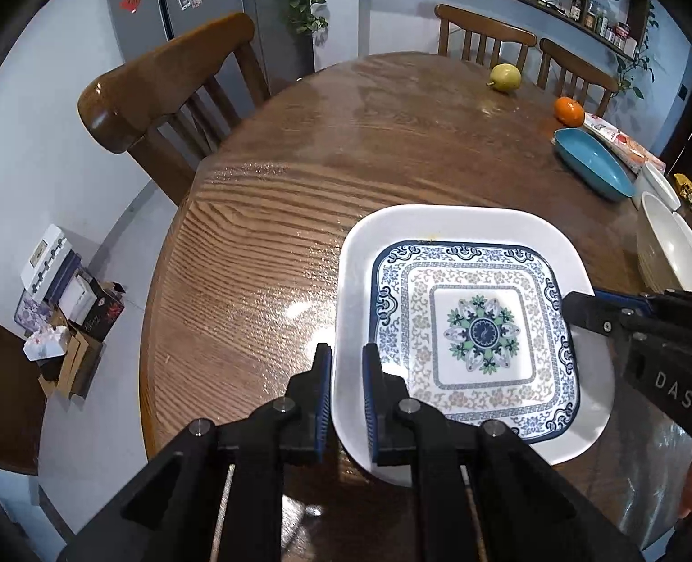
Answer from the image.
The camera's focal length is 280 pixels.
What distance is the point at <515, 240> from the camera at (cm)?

15.4 centimeters

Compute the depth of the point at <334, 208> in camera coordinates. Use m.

0.193 meters

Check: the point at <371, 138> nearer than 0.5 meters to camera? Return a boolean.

true

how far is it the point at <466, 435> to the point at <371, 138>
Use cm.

25.4 centimeters

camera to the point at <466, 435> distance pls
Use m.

0.066 meters

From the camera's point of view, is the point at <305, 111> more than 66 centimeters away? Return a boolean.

false

